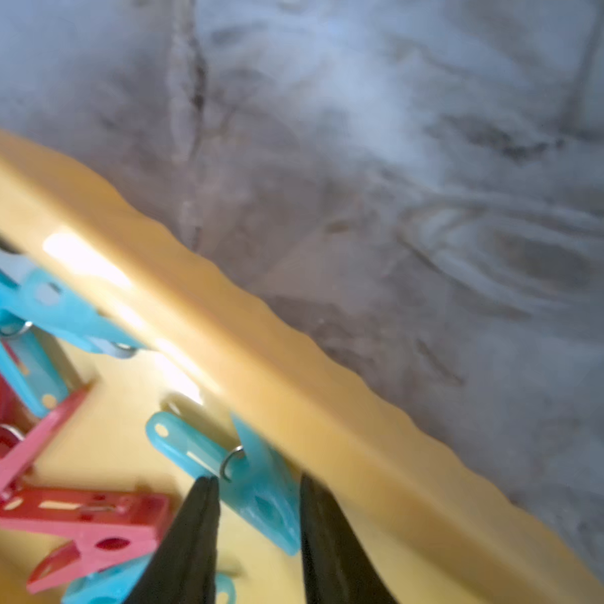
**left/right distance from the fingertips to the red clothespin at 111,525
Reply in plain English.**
I need to move sideways to line up with the red clothespin at 111,525, and the move is 45 millimeters left.

